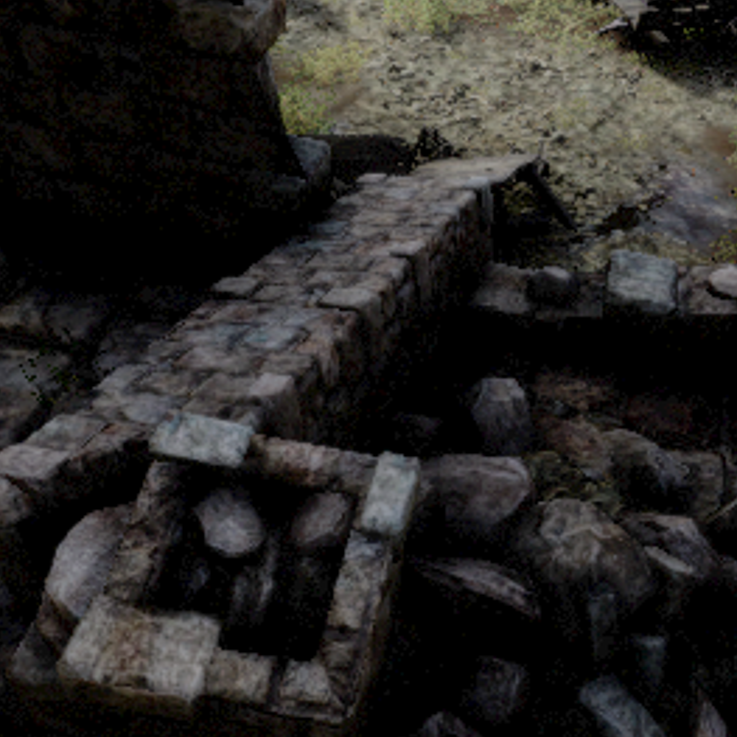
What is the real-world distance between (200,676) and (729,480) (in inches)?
200

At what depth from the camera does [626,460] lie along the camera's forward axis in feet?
24.4

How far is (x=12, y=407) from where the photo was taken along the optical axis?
781cm

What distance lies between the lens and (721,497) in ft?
23.7

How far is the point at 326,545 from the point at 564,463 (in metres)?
3.37

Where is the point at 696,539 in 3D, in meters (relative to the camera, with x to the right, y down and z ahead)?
(2.47, 1.29, 6.35)

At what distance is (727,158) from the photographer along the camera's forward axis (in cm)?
1495

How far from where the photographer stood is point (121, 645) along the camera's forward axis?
4260mm

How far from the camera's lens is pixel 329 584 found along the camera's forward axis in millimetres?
4555

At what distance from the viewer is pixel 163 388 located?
612 centimetres

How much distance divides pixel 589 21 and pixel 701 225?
7.26 m

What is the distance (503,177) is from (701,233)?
3.56 metres

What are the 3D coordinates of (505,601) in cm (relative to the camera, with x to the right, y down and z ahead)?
(93, 154, 575)

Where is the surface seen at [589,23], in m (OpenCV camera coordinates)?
(4.71, -7.12, 18.59)

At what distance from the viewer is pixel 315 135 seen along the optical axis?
1352 cm

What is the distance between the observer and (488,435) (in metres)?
7.40

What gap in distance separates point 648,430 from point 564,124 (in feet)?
29.5
